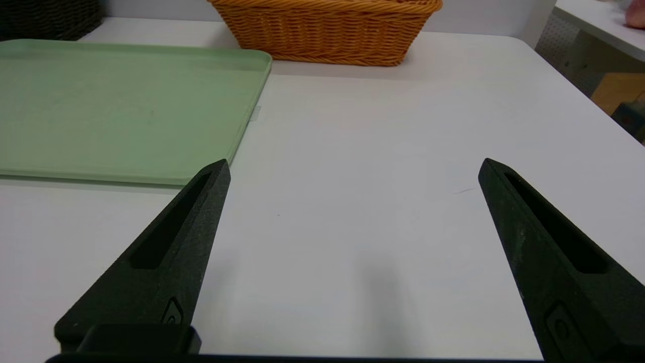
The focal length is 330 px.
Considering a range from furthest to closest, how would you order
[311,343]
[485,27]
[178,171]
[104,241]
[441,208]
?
[485,27], [178,171], [441,208], [104,241], [311,343]

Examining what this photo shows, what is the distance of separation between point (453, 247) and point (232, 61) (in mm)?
368

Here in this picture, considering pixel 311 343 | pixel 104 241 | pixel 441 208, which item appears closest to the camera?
pixel 311 343

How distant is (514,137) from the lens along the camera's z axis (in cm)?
33.0

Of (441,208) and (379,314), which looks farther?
(441,208)

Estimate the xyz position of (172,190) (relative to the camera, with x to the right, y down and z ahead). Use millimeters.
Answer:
(-120, 6, 257)

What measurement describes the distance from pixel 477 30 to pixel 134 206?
1.949 feet

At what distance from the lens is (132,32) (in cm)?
52.1

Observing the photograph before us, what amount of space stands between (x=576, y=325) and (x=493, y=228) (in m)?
0.18

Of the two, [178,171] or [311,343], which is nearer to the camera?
[311,343]

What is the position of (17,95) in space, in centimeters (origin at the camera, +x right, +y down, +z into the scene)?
(-33.3, -9.5, 35.2)

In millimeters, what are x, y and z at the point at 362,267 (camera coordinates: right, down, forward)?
(24, 54, 211)

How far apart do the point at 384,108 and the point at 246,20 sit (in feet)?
0.69

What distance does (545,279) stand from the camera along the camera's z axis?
0.08 meters

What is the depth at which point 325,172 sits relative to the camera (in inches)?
11.03

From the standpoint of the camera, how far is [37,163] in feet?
0.90

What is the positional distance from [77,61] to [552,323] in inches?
21.48

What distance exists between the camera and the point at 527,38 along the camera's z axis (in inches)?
22.63

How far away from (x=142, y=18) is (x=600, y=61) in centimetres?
104.5

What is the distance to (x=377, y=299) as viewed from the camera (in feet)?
0.64

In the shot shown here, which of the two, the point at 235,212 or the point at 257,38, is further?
the point at 257,38

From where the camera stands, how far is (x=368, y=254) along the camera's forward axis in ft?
0.72

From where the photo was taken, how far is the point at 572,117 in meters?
0.36
